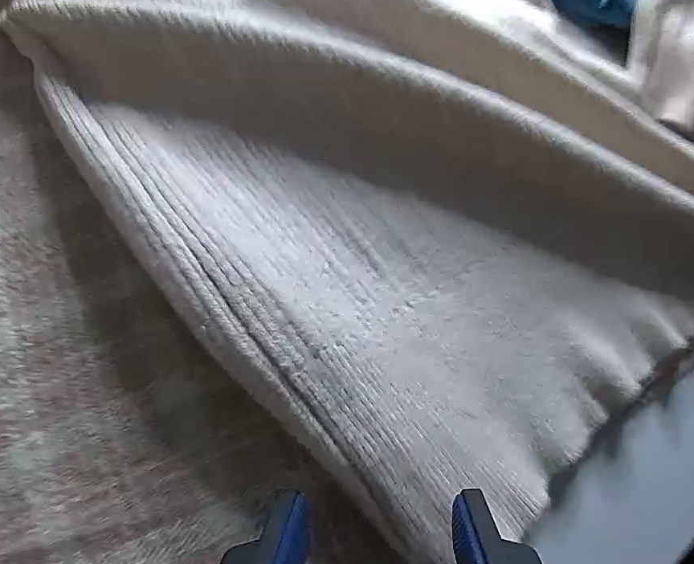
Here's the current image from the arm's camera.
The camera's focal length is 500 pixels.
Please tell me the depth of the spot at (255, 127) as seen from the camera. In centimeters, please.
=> That's 17.5cm.
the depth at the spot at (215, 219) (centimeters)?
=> 14.7cm or so.
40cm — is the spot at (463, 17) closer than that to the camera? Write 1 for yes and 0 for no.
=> 1
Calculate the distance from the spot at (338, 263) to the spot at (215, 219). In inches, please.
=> 1.7in
